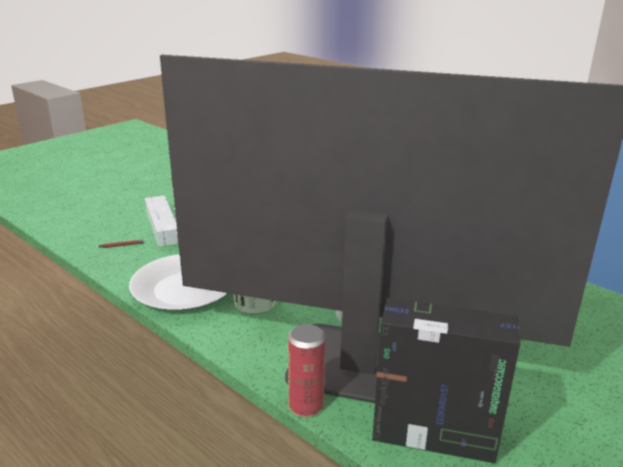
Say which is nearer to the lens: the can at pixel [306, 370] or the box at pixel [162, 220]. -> can
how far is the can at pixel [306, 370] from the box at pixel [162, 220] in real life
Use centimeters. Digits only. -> 67.2
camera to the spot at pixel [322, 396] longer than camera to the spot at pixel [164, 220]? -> No.
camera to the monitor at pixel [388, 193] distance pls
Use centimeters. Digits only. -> 85.6
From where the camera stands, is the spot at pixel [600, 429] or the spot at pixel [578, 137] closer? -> spot at pixel [578, 137]
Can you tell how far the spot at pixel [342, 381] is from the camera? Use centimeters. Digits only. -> 95.6
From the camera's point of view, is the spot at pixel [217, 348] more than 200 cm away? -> No.
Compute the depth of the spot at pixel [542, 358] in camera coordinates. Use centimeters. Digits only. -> 102.8
